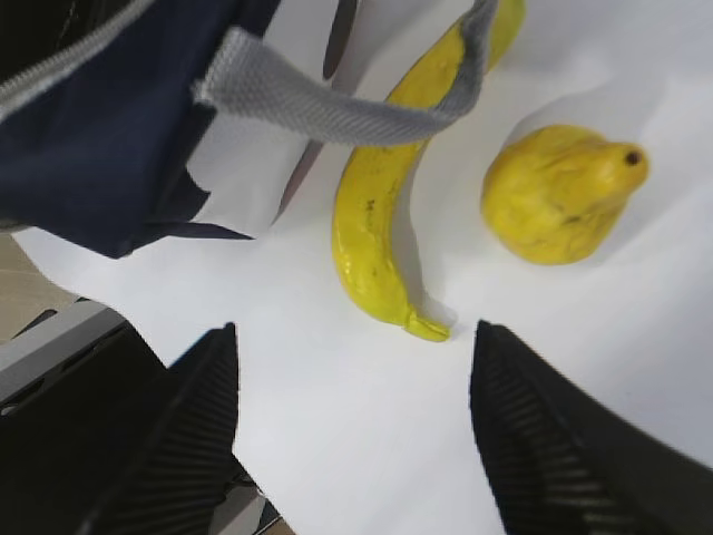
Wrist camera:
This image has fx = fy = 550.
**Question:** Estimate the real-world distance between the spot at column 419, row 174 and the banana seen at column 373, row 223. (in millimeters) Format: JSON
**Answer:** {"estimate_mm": 57}

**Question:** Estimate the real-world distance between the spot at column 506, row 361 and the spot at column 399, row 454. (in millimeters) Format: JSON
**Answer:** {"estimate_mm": 266}

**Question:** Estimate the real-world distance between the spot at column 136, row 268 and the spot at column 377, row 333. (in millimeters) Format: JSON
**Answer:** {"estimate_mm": 162}

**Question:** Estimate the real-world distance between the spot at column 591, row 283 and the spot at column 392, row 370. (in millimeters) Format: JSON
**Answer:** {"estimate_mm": 137}

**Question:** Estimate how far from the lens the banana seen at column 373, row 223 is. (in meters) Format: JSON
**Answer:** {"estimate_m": 0.321}

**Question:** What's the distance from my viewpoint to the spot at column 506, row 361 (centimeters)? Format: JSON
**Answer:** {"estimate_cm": 9.9}

